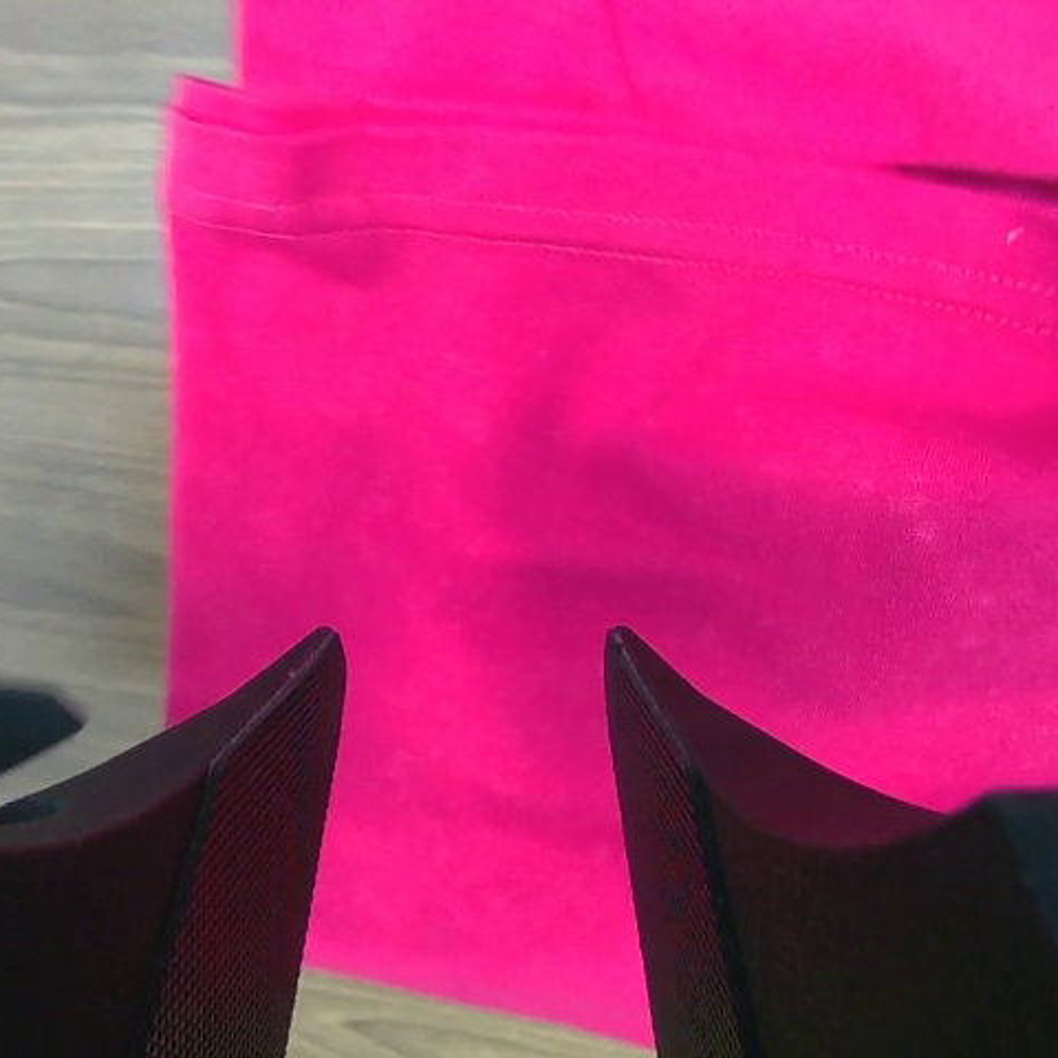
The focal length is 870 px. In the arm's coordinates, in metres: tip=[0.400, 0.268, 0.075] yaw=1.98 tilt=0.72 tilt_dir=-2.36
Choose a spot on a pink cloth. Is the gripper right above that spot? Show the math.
Pink cloth: pixel (754, 331)
Where the gripper would land: (540, 579)
Offset right in the image ≈ 0.043 m
Offset up in the image ≈ 0.053 m
Image right, in the arm's axes = (cos(yaw), sin(yaw)) = (cos(1.98), sin(1.98)) = (-0.398, 0.917)
Image up, in the arm's axes = (-sin(yaw), cos(yaw)) = (-0.917, -0.398)
Move = offset right × image right + offset up × image up = 0.043 × (-0.398, 0.917) + 0.053 × (-0.917, -0.398) = (-0.066, 0.018) m
Target = tip + move = (0.400, 0.268) + (-0.066, 0.018) = (0.334, 0.286) m
Distance to move = √((-0.066)² + 0.018²) = 0.068 m
Lined up (within 0.02 m)? 0.068 ≥ 0.02, so no
